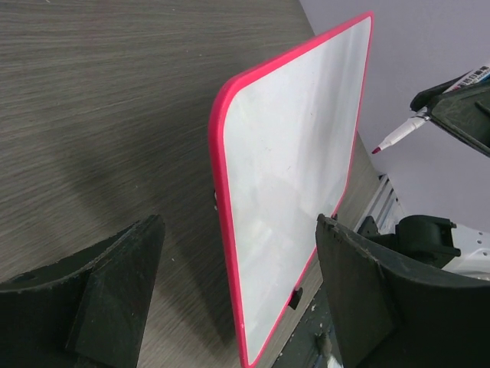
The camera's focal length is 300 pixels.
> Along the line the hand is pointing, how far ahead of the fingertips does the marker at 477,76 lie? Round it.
5 inches
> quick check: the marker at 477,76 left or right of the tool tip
right
